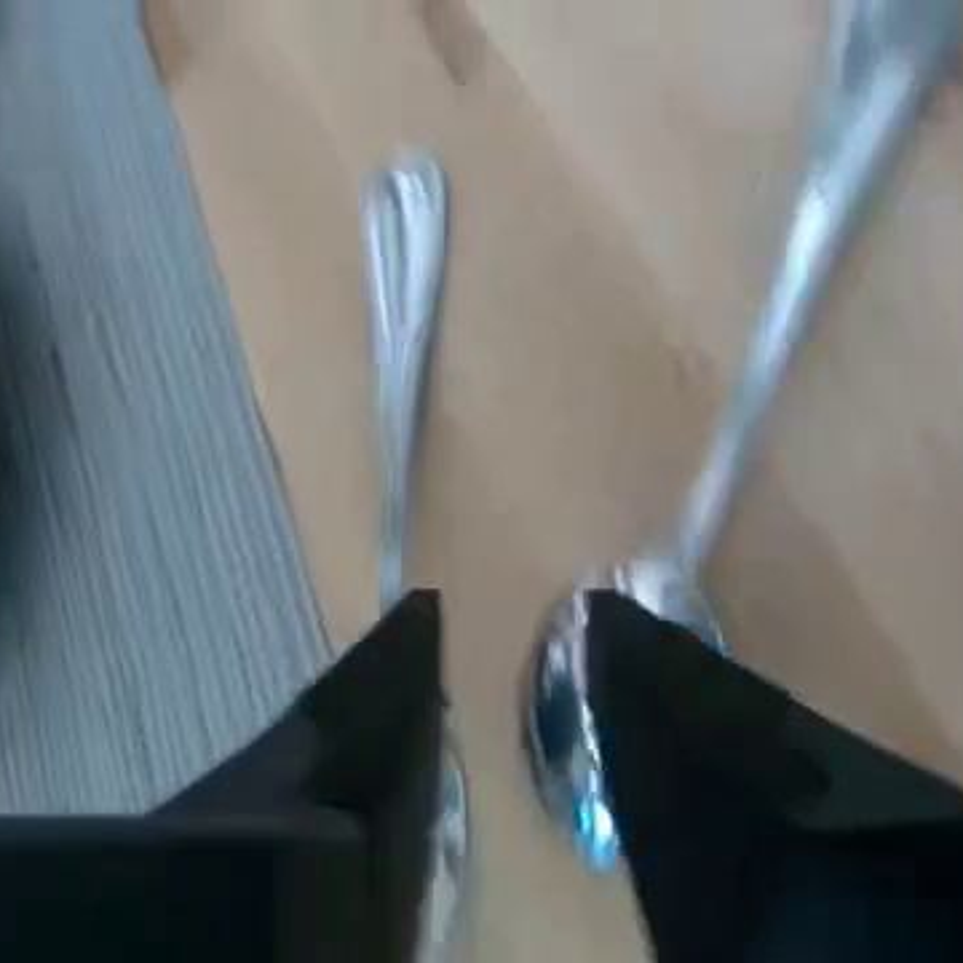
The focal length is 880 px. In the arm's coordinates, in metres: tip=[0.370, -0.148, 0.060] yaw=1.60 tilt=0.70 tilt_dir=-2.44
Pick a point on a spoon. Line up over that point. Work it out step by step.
Spoon: at (766, 351)
Going straight down, the gripper lands at: (654, 637)
Gap right in the image ≈ 0.024 m
Gap up in the image ≈ 0.051 m
Image right, in the arm's axes = (cos(yaw), sin(yaw)) = (cos(1.60), sin(1.60)) = (-0.029, 1.000)
Image up, in the arm's axes = (-sin(yaw), cos(yaw)) = (-1.000, -0.029)
Move = gap right · image right + gap up · image up = 0.024 · (-0.029, 1.000) + 0.051 · (-1.000, -0.029) = (-0.052, 0.023) m
New position = tip + move = (0.370, -0.148) + (-0.052, 0.023) = (0.318, -0.125) m
Distance to move = √((-0.052)² + 0.023²) = 0.057 m
Lined up before moving (within 0.02 m)? 0.057 ≥ 0.02, so no
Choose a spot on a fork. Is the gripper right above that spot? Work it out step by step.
Fork: at (397, 351)
Going straight down, the gripper lands at: (654, 637)
Gap right in the image ≈ -0.055 m
Gap up in the image ≈ 0.064 m
Image right, in the arm's axes = (cos(yaw), sin(yaw)) = (cos(1.60), sin(1.60)) = (-0.029, 1.000)
Image up, in the arm's axes = (-sin(yaw), cos(yaw)) = (-1.000, -0.029)
Move = gap right · image right + gap up · image up = -0.055 · (-0.029, 1.000) + 0.064 · (-1.000, -0.029) = (-0.062, -0.057) m
New position = tip + move = (0.370, -0.148) + (-0.062, -0.057) = (0.308, -0.205) m
Distance to move = √((-0.062)² + (-0.057)²) = 0.084 m
Lined up (within 0.02 m)? 0.084 ≥ 0.02, so no
